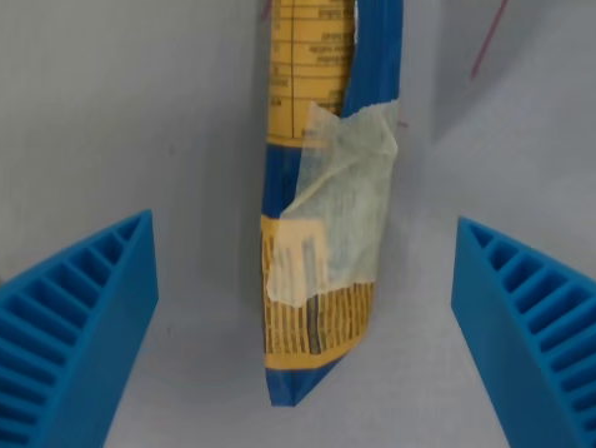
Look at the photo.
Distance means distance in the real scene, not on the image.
straight-line distance pixel x=100, y=66 to pixel x=361, y=330 ... 11.5 centimetres
pixel x=288, y=322 to pixel x=421, y=298 straight line ... 5.6 centimetres
estimated depth of pixel x=71, y=205 ... 24.9 centimetres
